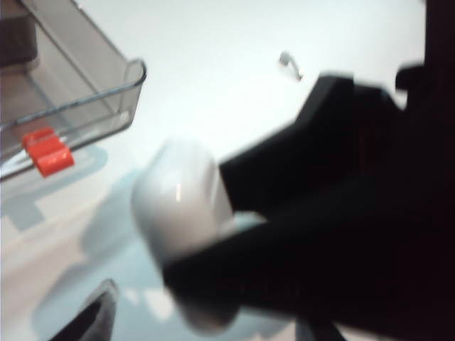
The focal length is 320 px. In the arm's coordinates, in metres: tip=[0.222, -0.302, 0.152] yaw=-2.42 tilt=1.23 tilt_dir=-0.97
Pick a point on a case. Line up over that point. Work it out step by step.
Case: at (181, 206)
Going straight down, the gripper lands at: (202, 300)
Offset right in the image ≈ -0.014 m
Offset up in the image ≈ 0.011 m
Image right, in the arm's axes = (cos(yaw), sin(yaw)) = (cos(-2.42), sin(-2.42)) = (-0.751, -0.661)
Image up, in the arm's axes = (-sin(yaw), cos(yaw)) = (0.661, -0.751)
Move = offset right × image right + offset up × image up = -0.014 × (-0.751, -0.661) + 0.011 × (0.661, -0.751) = (0.018, 0.001) m
Target = tip + move = (0.222, -0.302) + (0.018, 0.001) = (0.240, -0.301) m
Distance to move = √(0.018² + 0.001²) = 0.018 m
Lined up to begin with (within 0.02 m)? 0.018 < 0.02, so yes
